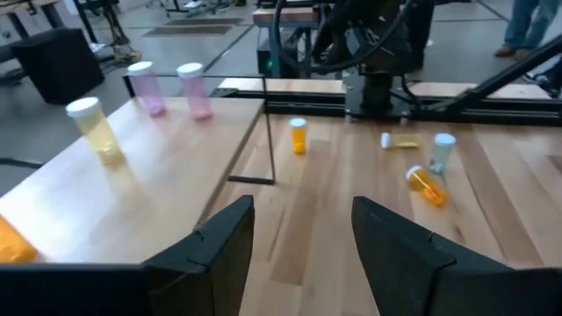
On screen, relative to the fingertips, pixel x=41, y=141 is higher.
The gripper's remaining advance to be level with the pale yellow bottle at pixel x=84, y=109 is 6.1 inches.
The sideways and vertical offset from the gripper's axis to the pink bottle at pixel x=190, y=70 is 4.4 inches left and 1.7 inches up.
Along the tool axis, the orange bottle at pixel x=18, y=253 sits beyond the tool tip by 2.5 inches.
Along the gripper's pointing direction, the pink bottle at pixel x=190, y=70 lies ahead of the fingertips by 8.8 inches.
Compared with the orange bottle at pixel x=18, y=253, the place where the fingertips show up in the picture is higher.
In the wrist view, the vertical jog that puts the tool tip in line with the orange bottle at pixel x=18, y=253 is 2.8 inches down.
